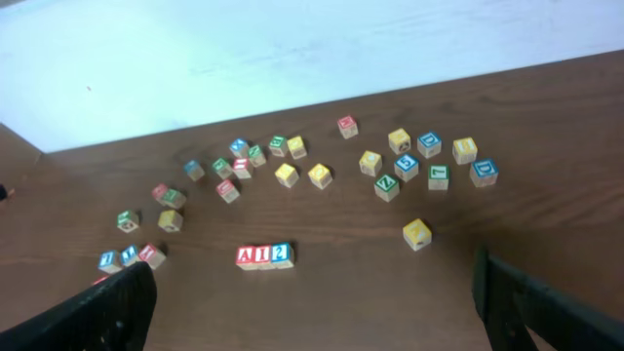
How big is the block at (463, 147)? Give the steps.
Actual span ≈ 4.4 cm
Opposite edges: (462, 138), (467, 163)
Span in pixels = √((467 − 462)² + (163 − 138)²) = 25 px
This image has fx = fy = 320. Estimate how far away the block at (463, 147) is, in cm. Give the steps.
Depth = focal length × actual span / span in pixels = 320 × 4.4 / 25 = 56.3 cm
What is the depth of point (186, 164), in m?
0.74
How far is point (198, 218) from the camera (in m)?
0.64
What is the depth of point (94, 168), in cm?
84.0
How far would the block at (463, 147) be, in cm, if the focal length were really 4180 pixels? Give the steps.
Depth = focal length × actual span / span in pixels = 4180 × 4.4 / 25 = 735.7 cm
